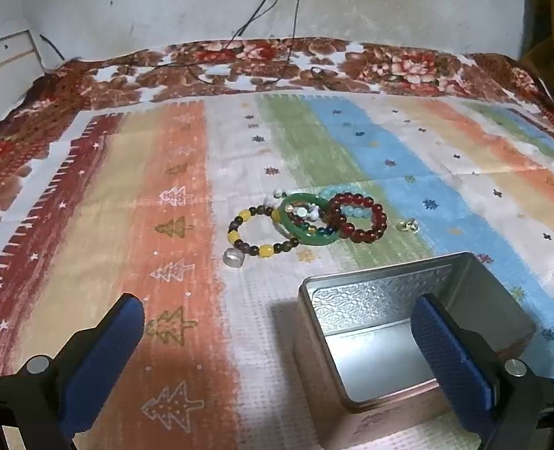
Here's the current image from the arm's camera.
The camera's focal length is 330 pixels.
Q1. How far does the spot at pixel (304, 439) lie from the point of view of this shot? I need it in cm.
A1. 17.9 cm

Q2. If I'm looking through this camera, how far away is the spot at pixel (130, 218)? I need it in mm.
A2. 365 mm

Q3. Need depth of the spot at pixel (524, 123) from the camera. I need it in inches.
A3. 30.0 in

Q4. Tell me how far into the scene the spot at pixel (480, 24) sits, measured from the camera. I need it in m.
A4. 1.050 m

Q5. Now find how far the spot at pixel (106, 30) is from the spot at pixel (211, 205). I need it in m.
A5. 1.014 m

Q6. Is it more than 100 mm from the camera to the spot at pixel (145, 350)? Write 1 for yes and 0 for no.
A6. 1

